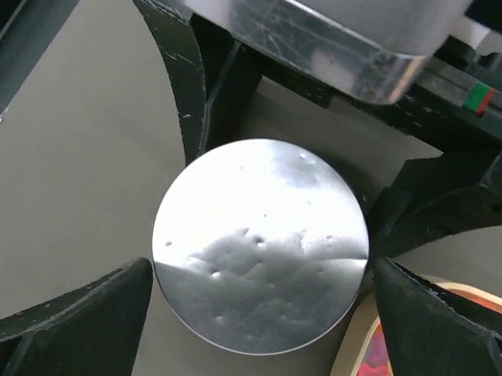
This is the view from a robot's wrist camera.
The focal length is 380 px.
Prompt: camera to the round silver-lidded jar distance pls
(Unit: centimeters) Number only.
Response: 14

